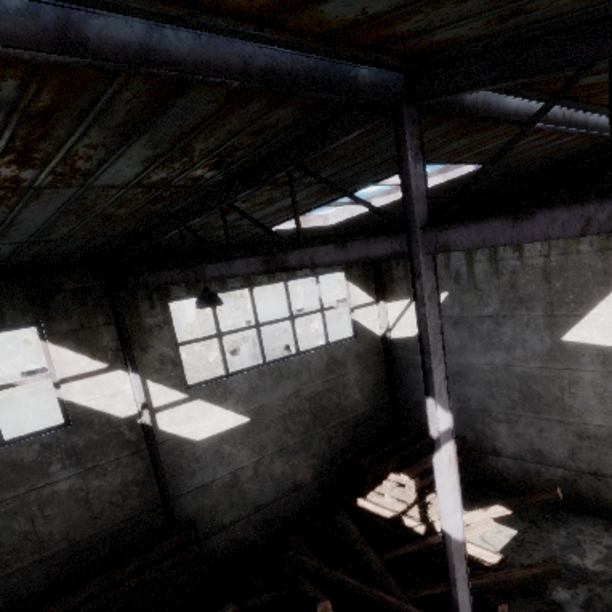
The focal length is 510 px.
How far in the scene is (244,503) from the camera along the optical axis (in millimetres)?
12708

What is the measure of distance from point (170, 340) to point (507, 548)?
361 inches

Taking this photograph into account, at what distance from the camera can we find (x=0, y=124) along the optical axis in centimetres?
426

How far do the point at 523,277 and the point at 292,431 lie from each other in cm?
719

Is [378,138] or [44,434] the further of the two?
[44,434]

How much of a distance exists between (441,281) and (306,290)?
18.1 meters

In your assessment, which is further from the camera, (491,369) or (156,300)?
(491,369)

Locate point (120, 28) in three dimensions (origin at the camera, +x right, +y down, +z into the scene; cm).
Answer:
(-97, -147, 318)

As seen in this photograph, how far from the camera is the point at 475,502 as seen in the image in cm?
1342

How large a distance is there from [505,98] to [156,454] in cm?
941

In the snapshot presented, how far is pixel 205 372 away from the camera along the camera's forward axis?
23.3 m

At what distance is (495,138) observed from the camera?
7.62 meters

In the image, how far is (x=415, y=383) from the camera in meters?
15.5

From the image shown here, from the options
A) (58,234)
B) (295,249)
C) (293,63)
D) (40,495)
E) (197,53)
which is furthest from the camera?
(40,495)

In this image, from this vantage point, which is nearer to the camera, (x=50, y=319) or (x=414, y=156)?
(x=414, y=156)

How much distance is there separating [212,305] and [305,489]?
26.3 feet

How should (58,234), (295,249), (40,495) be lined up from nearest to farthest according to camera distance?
(295,249) → (58,234) → (40,495)

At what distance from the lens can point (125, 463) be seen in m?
11.0

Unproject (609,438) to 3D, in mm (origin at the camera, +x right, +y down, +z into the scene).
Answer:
(7210, 3141, 11044)

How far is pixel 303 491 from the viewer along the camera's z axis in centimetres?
1389

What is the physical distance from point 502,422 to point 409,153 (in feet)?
35.1

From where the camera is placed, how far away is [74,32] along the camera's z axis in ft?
9.95

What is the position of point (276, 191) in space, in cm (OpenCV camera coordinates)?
(-39, -166, 823)
